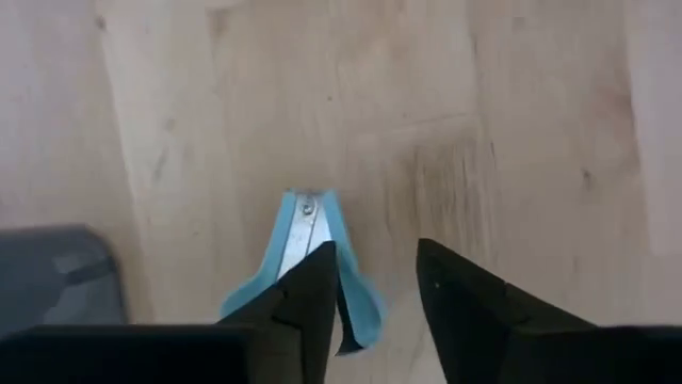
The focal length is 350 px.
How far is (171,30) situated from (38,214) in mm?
99

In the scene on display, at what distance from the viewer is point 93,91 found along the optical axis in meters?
0.139

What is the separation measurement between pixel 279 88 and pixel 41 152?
4.28 inches

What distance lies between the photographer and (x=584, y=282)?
11.7cm

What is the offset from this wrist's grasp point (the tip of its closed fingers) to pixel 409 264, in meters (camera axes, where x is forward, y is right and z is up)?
(0.016, 0.014, -0.007)

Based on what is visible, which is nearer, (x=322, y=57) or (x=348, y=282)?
(x=348, y=282)

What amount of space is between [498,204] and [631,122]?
0.049 meters

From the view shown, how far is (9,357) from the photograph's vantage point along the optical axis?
0.036 metres

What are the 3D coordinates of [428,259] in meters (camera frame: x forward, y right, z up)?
(0.092, 0.023, -0.017)

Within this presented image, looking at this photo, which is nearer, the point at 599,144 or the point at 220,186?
the point at 599,144

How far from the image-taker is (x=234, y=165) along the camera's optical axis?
0.133m

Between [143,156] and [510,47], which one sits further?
[143,156]

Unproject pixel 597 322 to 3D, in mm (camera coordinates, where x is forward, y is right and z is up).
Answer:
(117, 87, -44)

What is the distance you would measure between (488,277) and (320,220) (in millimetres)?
56

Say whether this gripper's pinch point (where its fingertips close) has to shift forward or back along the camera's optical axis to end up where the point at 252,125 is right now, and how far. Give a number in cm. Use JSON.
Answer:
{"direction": "forward", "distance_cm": 2.1}

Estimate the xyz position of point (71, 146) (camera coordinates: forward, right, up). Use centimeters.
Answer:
(14.3, -11.3, 2.0)

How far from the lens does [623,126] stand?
11.1 centimetres

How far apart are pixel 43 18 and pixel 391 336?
18.9 cm

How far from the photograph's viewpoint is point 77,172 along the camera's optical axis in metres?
0.143

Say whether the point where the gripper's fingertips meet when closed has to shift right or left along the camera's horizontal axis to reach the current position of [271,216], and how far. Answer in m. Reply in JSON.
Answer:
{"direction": "left", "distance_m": 0.038}

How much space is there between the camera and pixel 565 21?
112 mm

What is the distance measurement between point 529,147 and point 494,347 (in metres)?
0.079

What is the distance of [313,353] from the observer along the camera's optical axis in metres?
0.068

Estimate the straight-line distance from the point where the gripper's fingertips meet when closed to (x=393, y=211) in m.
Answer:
0.021

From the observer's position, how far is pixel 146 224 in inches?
5.53
